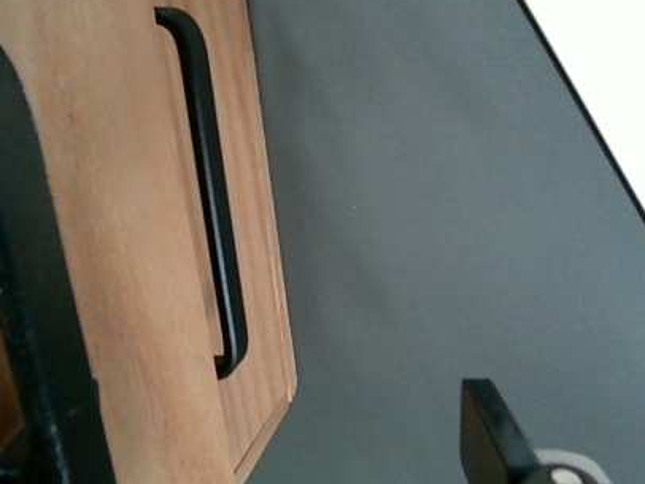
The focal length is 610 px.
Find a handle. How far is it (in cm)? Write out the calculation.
Location: (180, 23)
Edge pixels: (177, 8), (238, 364)
Span in the image = √((238 − 177)² + (364 − 8)²) = 361 px
Physical span ≈ 16.1 cm
Distance = focal length × physical span / span in the image = 610 × 16.1 / 361 = 27.2 cm
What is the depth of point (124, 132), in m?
0.178
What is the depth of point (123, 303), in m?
0.171
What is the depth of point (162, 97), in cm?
19.4
